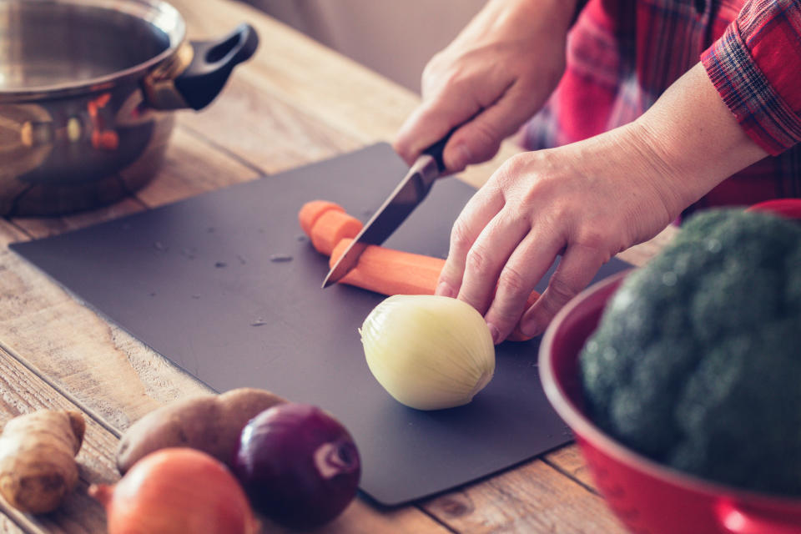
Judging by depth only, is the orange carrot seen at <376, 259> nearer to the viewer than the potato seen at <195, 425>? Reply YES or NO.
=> NO
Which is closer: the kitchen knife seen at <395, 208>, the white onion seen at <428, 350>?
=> the white onion
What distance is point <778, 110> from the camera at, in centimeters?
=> roughly 78.5 cm
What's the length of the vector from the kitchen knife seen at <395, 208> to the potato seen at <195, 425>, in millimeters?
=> roughly 291 mm
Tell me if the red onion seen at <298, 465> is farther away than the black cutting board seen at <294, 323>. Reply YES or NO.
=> NO
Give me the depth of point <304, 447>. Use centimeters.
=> roughly 62.6 cm
